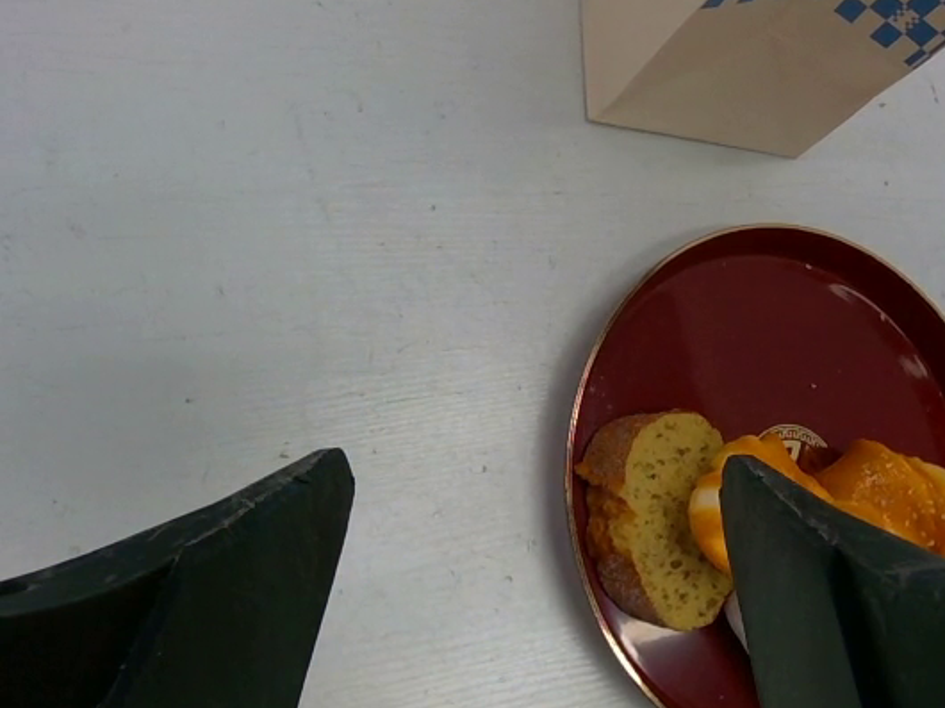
The lateral move that lines the hand up with the paper bag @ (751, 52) is 4.0 inches right.
The approach depth from the fingertips to the paper bag is about 10.9 inches.
